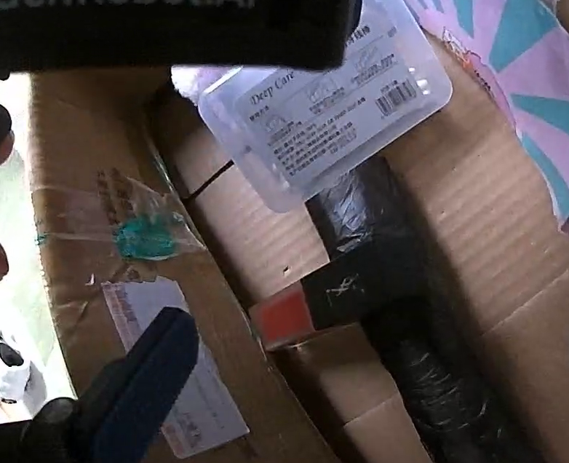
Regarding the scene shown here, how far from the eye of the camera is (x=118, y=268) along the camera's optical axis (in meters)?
0.153

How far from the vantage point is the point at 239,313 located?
7.12 inches

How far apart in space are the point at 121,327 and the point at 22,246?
0.714 ft

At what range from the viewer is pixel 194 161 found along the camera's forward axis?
228 millimetres

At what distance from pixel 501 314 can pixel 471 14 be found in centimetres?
10.4

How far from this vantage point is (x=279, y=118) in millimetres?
154

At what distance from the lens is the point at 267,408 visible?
154 millimetres

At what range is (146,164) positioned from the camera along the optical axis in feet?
0.707

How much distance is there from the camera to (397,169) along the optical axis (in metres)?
0.173

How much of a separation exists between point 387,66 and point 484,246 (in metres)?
0.075

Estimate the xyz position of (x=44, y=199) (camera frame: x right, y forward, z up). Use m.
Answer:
(-0.089, 0.147, 0.009)

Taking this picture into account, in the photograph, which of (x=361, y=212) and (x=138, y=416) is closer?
(x=138, y=416)

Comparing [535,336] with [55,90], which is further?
[55,90]

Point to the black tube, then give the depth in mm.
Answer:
(440, 388), 134 mm

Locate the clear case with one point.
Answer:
(324, 104)

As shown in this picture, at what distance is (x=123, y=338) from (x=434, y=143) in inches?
5.34

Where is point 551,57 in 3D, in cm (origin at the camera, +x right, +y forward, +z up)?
(6.2, 8.6, 4.1)

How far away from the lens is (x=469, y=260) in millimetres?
154

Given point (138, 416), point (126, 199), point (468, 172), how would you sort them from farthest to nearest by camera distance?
point (126, 199)
point (468, 172)
point (138, 416)
